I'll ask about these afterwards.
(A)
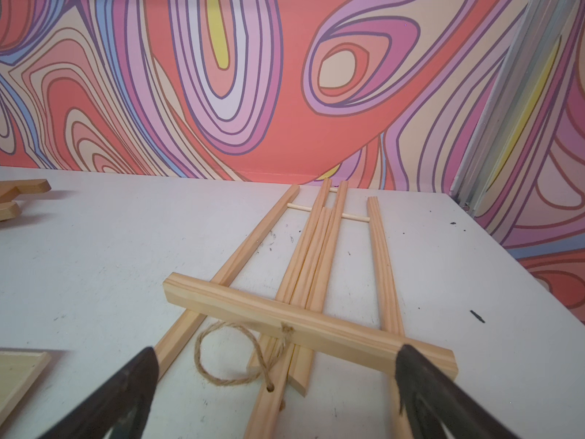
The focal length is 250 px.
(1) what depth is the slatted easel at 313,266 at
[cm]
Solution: From the lens, the slatted easel at 313,266 is about 28.3 cm away.
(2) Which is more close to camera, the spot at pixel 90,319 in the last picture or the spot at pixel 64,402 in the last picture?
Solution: Of the spot at pixel 90,319 in the last picture and the spot at pixel 64,402 in the last picture, the shallower in depth is the spot at pixel 64,402 in the last picture.
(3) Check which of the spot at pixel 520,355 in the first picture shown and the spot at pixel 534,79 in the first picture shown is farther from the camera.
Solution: Of the two, the spot at pixel 520,355 in the first picture shown and the spot at pixel 534,79 in the first picture shown, the farther is the spot at pixel 534,79 in the first picture shown.
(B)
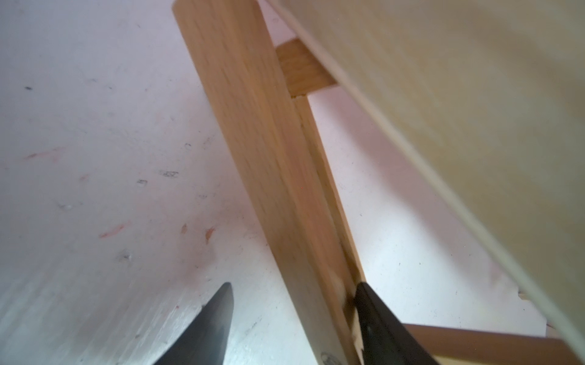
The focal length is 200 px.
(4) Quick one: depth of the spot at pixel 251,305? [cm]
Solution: The spot at pixel 251,305 appears at a camera distance of 11.7 cm.
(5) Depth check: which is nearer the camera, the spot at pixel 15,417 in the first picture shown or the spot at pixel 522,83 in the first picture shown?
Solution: Between the spot at pixel 15,417 in the first picture shown and the spot at pixel 522,83 in the first picture shown, the one more in the foreground is the spot at pixel 15,417 in the first picture shown.
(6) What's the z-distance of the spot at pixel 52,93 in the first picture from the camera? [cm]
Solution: The distance from the camera to the spot at pixel 52,93 in the first picture is 44.4 cm.
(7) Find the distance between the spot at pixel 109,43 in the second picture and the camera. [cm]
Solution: Along the camera's viewing axis, the spot at pixel 109,43 in the second picture is 9.0 cm out.
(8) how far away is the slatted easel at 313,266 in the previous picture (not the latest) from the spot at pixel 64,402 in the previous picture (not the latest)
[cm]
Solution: In the real scene, the spot at pixel 64,402 in the previous picture (not the latest) and the slatted easel at 313,266 in the previous picture (not the latest) are separated by 23.0 cm, point to point.
